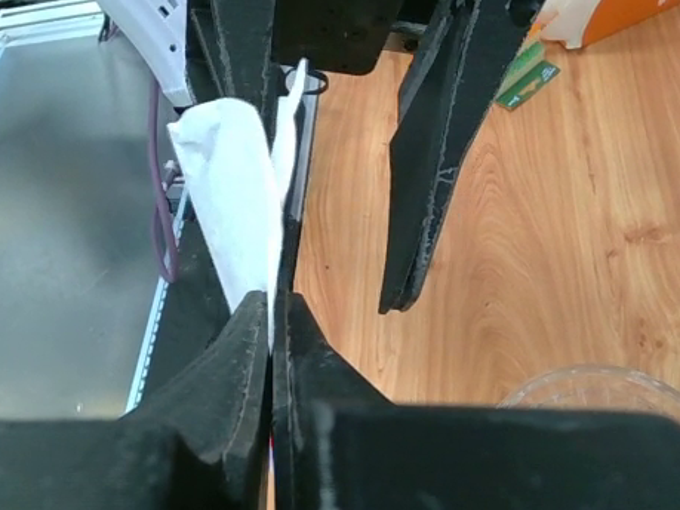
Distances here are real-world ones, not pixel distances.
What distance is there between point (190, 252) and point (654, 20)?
19.56 inches

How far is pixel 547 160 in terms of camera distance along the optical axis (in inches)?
22.65

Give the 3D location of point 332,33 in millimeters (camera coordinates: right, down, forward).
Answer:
(-3, -65, 186)

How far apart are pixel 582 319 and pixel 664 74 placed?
25.6 cm

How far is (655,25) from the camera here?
2.059 ft

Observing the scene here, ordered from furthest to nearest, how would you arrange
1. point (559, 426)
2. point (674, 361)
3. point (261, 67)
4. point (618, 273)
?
1. point (618, 273)
2. point (674, 361)
3. point (261, 67)
4. point (559, 426)

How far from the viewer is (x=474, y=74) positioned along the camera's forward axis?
151 millimetres

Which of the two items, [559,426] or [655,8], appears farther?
[655,8]

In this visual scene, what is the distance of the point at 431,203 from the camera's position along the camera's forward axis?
0.159 m

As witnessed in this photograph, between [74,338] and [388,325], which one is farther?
[74,338]

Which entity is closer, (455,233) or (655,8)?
(455,233)

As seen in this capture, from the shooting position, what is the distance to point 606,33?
62.6cm

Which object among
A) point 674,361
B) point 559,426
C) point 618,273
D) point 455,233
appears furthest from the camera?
point 455,233

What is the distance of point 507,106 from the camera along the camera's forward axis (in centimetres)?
61.1

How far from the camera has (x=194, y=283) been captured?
0.577 metres

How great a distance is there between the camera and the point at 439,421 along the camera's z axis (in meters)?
0.035

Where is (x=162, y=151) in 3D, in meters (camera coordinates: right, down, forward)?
(-0.193, -0.111, 0.669)

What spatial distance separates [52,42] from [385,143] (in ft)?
1.669

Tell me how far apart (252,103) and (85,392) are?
1.562ft

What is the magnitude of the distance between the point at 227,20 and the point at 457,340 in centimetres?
40.9

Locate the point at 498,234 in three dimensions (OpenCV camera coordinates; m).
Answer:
(0.131, -0.017, 0.549)

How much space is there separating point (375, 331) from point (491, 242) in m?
0.123

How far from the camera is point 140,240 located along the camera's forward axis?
0.615 m
